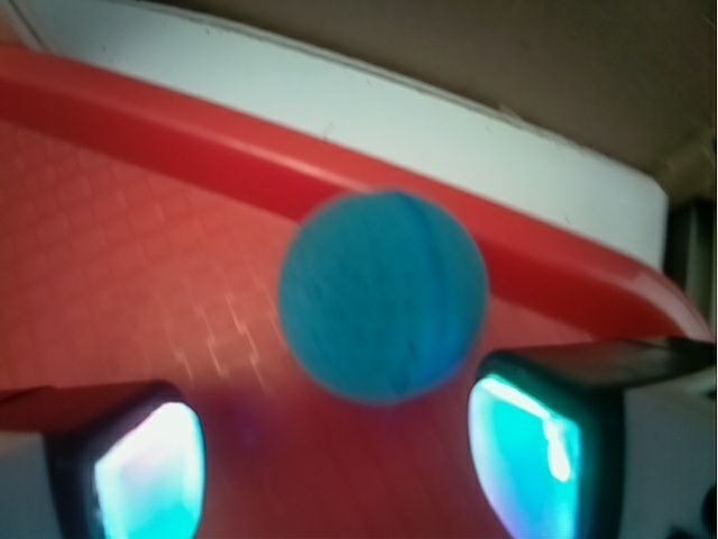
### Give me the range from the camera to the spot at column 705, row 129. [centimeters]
Roughly 9.9 cm.

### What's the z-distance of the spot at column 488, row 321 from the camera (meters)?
Roughly 0.099 m.

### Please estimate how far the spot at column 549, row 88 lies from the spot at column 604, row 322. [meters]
Roughly 0.071 m.

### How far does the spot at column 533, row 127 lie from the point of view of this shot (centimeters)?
Roughly 12.2 cm.

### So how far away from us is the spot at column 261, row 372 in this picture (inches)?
Roughly 3.6 in.

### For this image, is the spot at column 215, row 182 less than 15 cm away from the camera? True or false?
True.

